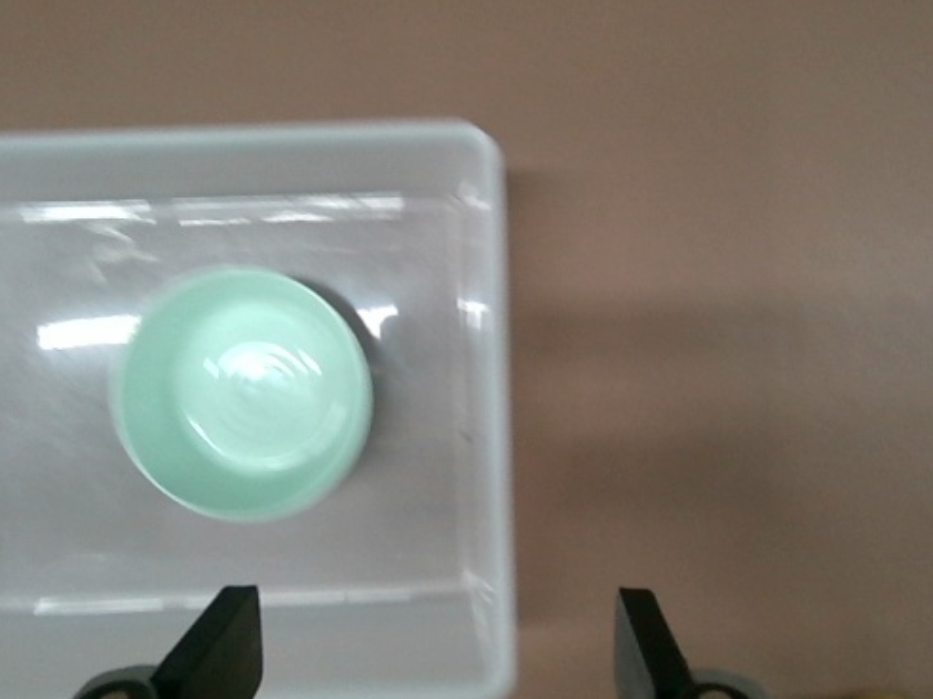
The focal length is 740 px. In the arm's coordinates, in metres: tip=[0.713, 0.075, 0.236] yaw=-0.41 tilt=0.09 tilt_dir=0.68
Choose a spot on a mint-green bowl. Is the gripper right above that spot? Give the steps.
Mint-green bowl: at (244, 392)
Going straight down, the gripper lands at: (447, 476)
Gap right in the image ≈ -0.107 m
Gap up in the image ≈ 0.047 m
Image right, in the arm's axes = (cos(yaw), sin(yaw)) = (cos(-0.41), sin(-0.41)) = (0.917, -0.399)
Image up, in the arm's axes = (-sin(yaw), cos(yaw)) = (0.399, 0.917)
Move = gap right × image right + gap up × image up = -0.107 × (0.917, -0.399) + 0.047 × (0.399, 0.917) = (-0.079, 0.086) m
Target = tip + move = (0.713, 0.075) + (-0.079, 0.086) = (0.634, 0.161) m
Distance to move = √((-0.079)² + 0.086²) = 0.117 m
Lined up (within 0.02 m)? 0.117 ≥ 0.02, so no
